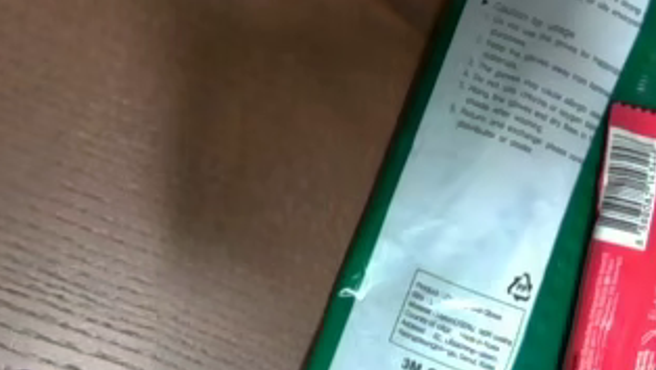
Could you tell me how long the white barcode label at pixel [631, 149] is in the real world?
Estimated 32 millimeters.

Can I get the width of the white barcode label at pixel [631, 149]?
Around 15 millimeters, I'd say.

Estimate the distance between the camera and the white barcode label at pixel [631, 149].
It's about 195 millimeters away.

